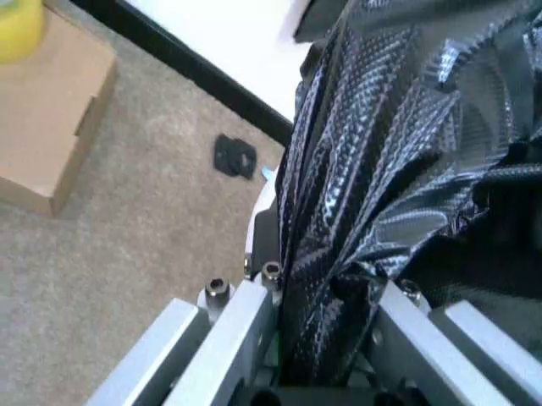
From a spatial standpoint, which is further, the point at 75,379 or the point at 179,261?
the point at 179,261

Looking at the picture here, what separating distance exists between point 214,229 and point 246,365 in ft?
1.305

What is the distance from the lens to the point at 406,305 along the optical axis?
0.246 ft

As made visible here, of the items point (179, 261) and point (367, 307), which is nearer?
point (367, 307)

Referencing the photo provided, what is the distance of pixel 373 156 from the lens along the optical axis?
76 millimetres

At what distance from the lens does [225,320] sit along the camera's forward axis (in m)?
0.073

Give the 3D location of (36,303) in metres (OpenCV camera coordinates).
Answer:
(-0.267, 0.083, 0.312)

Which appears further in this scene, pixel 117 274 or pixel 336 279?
pixel 117 274

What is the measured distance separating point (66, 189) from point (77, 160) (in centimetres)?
3.1

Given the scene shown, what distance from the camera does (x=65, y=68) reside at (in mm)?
342

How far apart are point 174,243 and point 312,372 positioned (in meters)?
0.370

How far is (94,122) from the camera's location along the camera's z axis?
1.228 ft

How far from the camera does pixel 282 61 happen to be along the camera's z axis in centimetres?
46.9

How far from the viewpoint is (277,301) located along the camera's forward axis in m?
0.089

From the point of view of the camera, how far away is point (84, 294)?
0.338 metres

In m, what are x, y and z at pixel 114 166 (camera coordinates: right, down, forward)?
(-0.227, -0.044, 0.399)

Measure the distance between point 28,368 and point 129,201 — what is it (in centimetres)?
17.9
